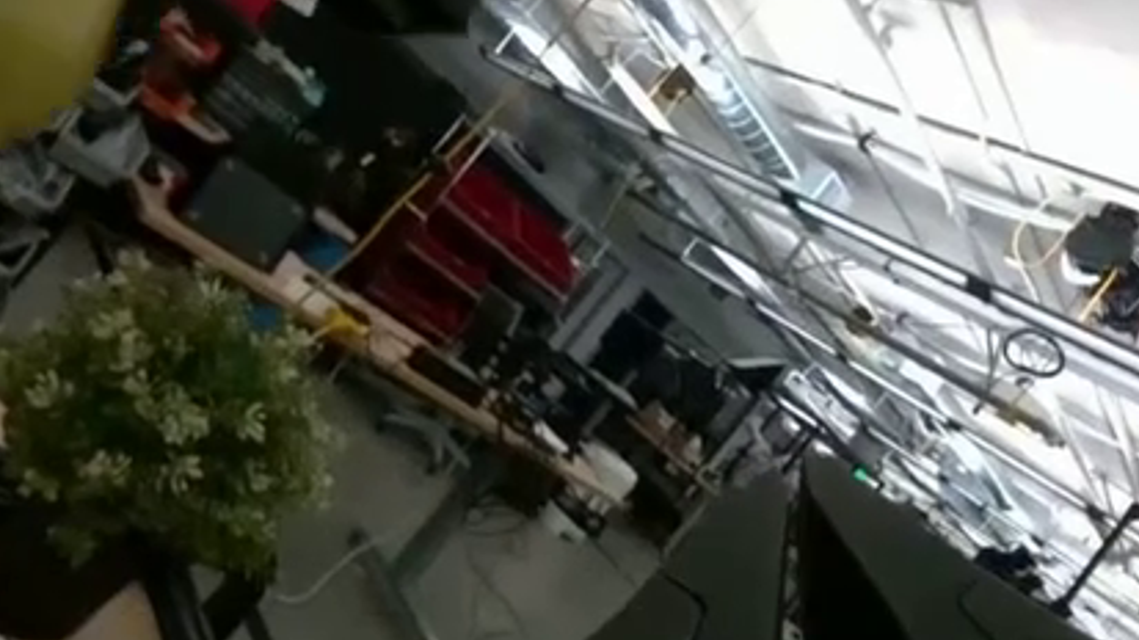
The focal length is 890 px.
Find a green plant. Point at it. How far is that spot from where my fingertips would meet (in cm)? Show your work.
Where the fingertips would meet: pixel (778, 491), depth: about 10.9 cm
Green plant: pixel (169, 437), depth: about 43.3 cm
Forward = object depth - fingertip depth = 43.3 - 10.9 = 32.4 cm
Right of the fingertips: about -26.8 cm
Down from the fingertips: about 2.9 cm
Straight-line distance = sqrt(forward^2 + right^2 + down^2) = sqrt(32.4^2 + (-26.8)^2 + 2.9^2) = 42.1 cm
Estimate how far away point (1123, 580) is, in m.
3.862
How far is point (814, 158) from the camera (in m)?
5.096
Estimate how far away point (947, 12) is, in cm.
344.7
